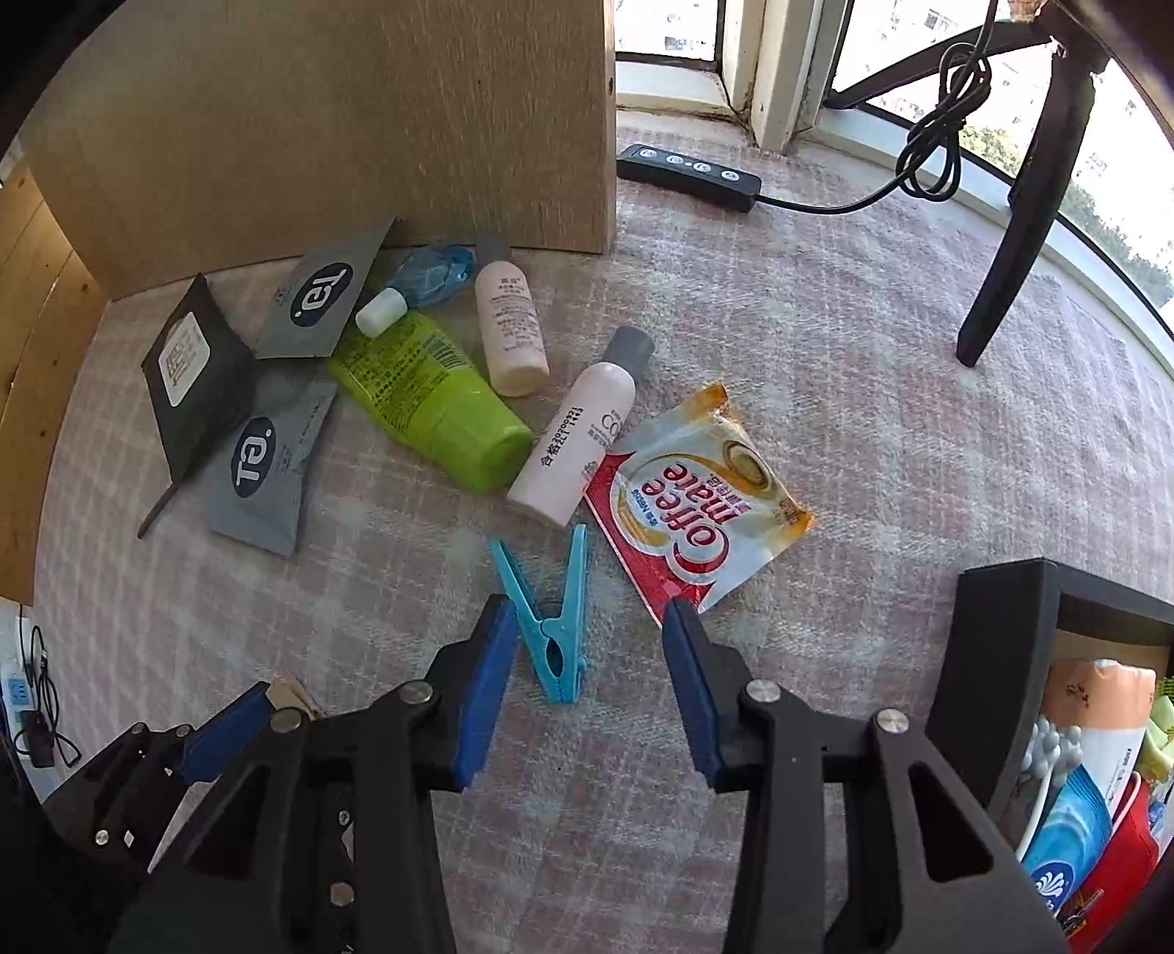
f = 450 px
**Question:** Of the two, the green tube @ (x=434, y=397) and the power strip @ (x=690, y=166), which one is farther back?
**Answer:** The power strip.

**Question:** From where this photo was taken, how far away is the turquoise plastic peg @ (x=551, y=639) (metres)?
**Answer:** 0.125 m.

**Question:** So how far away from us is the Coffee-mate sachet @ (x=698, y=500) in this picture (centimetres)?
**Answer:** 13.6 cm.

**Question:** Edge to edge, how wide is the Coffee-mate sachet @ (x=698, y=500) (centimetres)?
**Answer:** 5.4 cm.

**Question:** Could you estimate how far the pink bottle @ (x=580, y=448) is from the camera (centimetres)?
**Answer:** 13.0 cm.

